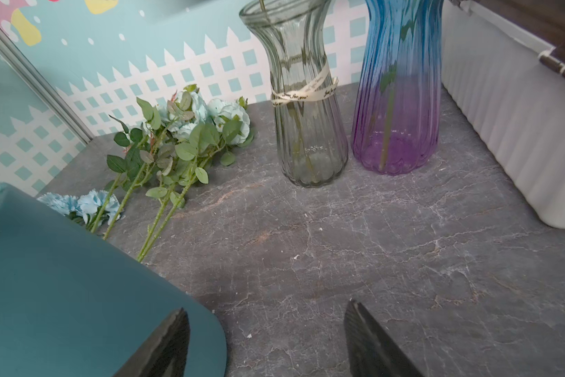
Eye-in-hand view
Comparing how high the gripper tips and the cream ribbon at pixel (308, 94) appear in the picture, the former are lower.
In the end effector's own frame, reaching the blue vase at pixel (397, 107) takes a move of 154 mm right, 51 mm up and 221 mm forward.
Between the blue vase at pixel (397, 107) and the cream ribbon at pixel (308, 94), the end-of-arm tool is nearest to the cream ribbon.
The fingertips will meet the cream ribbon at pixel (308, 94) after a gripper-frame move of 49 mm right, 65 mm up and 218 mm forward.
